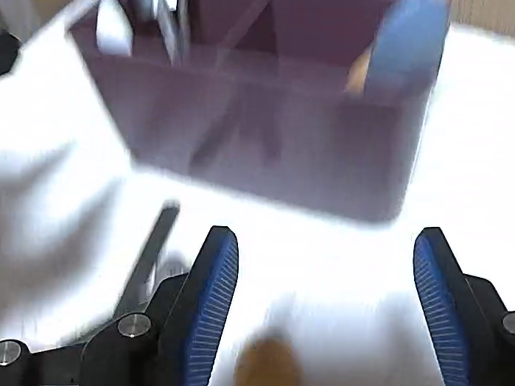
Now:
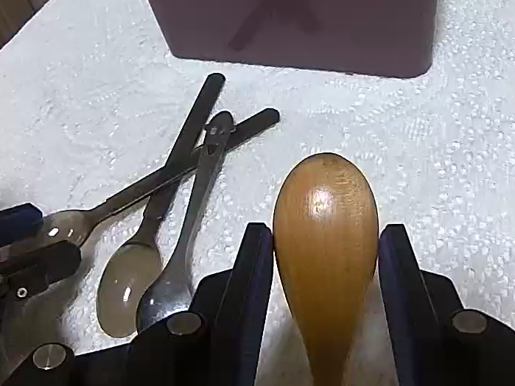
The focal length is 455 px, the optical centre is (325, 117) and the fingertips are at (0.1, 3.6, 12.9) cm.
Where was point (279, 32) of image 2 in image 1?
[243, 155]
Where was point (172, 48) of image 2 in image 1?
[130, 151]
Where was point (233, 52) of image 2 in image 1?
[194, 167]
